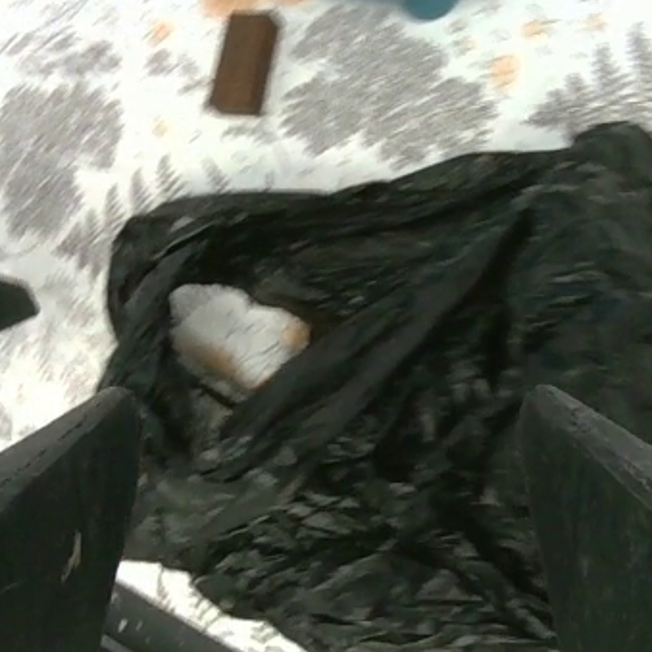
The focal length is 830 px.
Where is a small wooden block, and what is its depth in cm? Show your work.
Position in the image: (254, 25)
Edge pixels: (233, 113), (255, 14)
Size in pixels = sqrt((255 - 233)^2 + (113 - 14)^2) = 101 px
True size: about 6.1 cm
Distance from the camera = focal length * true size / size in pixels = 830 * 6.1 / 101 = 50.1 cm
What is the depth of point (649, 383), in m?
0.237
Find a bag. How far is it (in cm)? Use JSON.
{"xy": [502, 274], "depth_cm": 25.9}
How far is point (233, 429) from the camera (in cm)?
22.7
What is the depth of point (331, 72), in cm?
46.6
